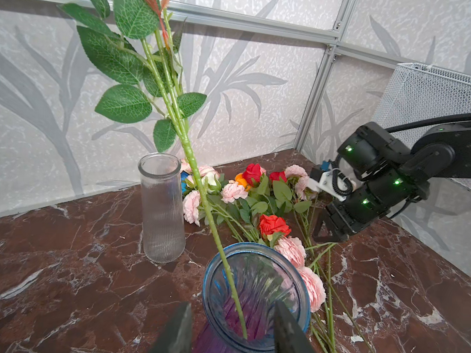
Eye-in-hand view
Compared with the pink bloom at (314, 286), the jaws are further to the left in the image.
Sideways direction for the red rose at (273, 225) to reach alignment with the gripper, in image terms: left.
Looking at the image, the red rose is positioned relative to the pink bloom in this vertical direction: up.
